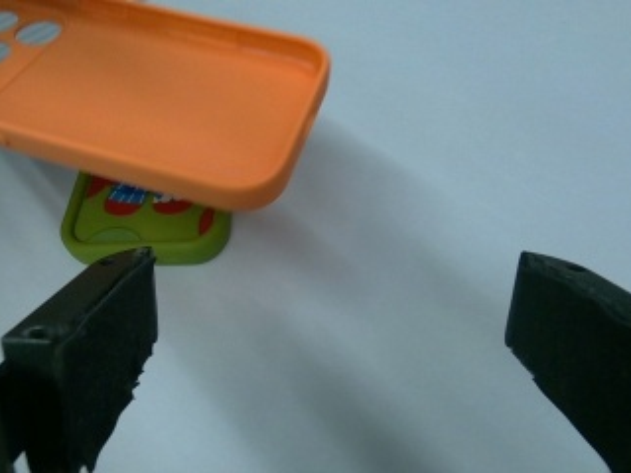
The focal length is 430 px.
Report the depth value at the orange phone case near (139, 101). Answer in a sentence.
The depth of the orange phone case near (139, 101) is 14.3 cm.
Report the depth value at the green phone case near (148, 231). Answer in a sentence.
The depth of the green phone case near (148, 231) is 18.4 cm.
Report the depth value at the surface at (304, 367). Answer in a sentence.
The depth of the surface at (304, 367) is 16.5 cm.
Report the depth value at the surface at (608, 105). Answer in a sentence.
The depth of the surface at (608, 105) is 23.0 cm.
